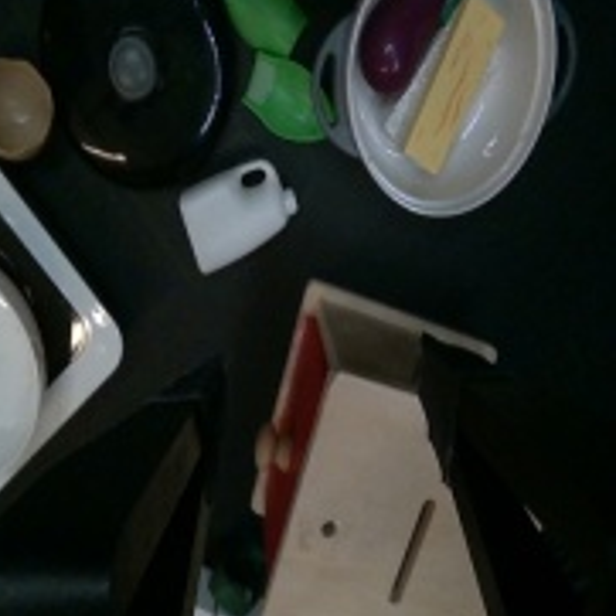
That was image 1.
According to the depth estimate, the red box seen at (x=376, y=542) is 11.8 inches from the camera.
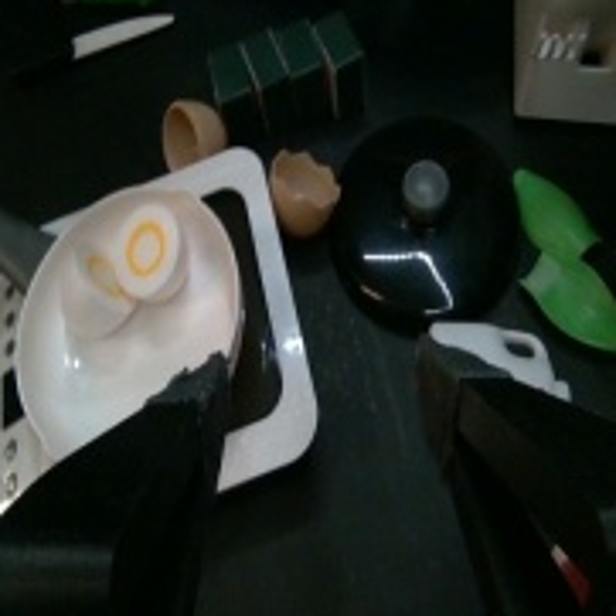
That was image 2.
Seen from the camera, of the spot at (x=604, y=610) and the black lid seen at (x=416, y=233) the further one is the black lid seen at (x=416, y=233).
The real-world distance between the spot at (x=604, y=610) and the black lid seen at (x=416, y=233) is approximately 9.3 inches.
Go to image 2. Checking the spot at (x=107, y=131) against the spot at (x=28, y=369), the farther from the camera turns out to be the spot at (x=107, y=131).
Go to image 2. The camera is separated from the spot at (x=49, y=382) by 10.1 inches.
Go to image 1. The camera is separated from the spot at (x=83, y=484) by 3.3 inches.
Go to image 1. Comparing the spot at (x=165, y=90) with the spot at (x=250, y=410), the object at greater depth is the spot at (x=250, y=410).
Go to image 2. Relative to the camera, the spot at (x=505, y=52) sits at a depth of 14.0 inches.
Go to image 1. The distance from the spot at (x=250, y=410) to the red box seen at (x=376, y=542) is 4.7 inches.
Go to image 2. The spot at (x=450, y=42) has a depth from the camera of 14.3 inches.
